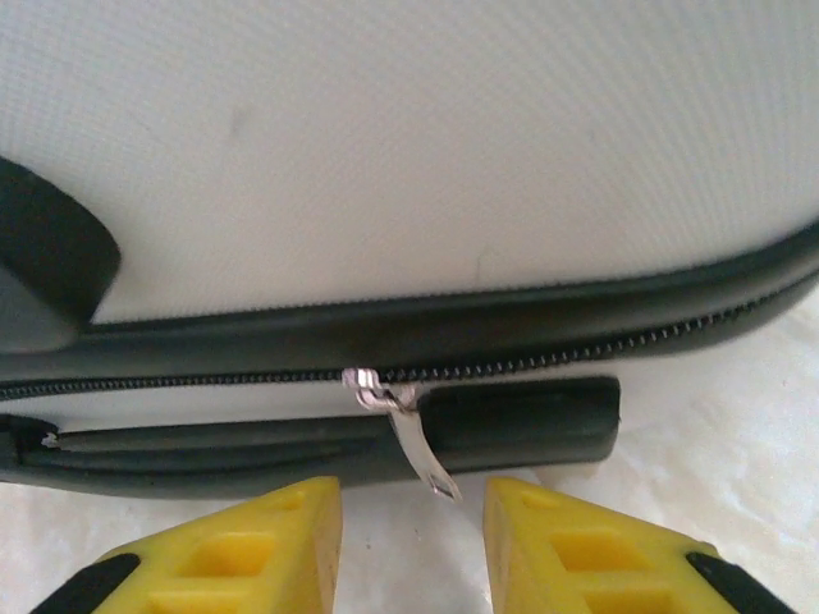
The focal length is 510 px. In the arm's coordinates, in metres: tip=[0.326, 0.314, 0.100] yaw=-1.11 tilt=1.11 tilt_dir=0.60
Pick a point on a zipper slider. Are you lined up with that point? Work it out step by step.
Zipper slider: pixel (397, 399)
Going straight down, the gripper lands at: (482, 577)
Gap right in the image ≈ 0.000 m
Gap up in the image ≈ 0.014 m
Image right, in the arm's axes = (cos(yaw), sin(yaw)) = (cos(-1.11), sin(-1.11)) = (0.445, -0.896)
Image up, in the arm's axes = (-sin(yaw), cos(yaw)) = (0.896, 0.445)
Move = gap right × image right + gap up × image up = 0.000 × (0.445, -0.896) + 0.014 × (0.896, 0.445) = (0.013, 0.006) m
New position = tip + move = (0.326, 0.314) + (0.013, 0.006) = (0.339, 0.320) m
Distance to move = √(0.013² + 0.006²) = 0.014 m
Lined up (within 0.02 m)? 0.014 < 0.02, so yes
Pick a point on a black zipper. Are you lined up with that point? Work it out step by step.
Black zipper: pixel (623, 344)
Going straight down, the gripper lands at: (482, 577)
Gap right in the image ≈ 0.040 m
Gap up in the image ≈ 0.017 m
Image right, in the arm's axes = (cos(yaw), sin(yaw)) = (cos(-1.11), sin(-1.11)) = (0.445, -0.896)
Image up, in the arm's axes = (-sin(yaw), cos(yaw)) = (0.896, 0.445)
Move = gap right × image right + gap up × image up = 0.040 × (0.445, -0.896) + 0.017 × (0.896, 0.445) = (0.033, -0.028) m
New position = tip + move = (0.326, 0.314) + (0.033, -0.028) = (0.359, 0.286) m
Distance to move = √(0.033² + (-0.028)²) = 0.043 m
Lined up (within 0.02 m)? 0.043 ≥ 0.02, so no
